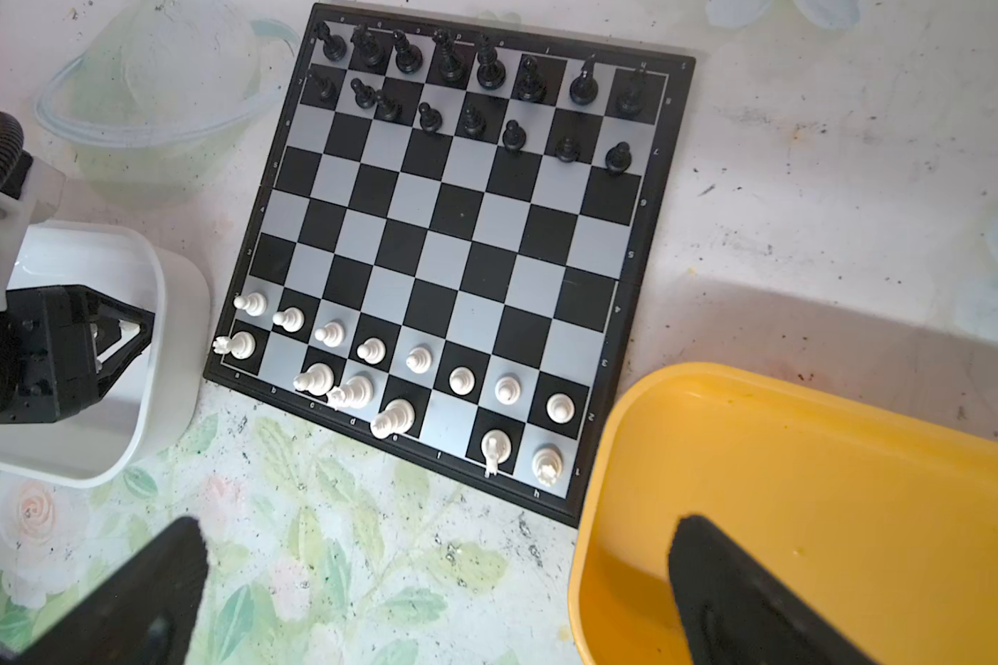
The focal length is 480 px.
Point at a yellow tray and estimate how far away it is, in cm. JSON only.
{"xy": [957, 545], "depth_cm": 25.5}
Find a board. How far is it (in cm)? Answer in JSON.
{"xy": [448, 243], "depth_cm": 32.8}
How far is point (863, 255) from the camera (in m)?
0.286
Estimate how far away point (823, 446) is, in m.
0.274
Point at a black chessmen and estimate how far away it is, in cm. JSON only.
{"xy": [406, 53], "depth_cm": 34.3}
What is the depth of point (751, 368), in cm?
29.2
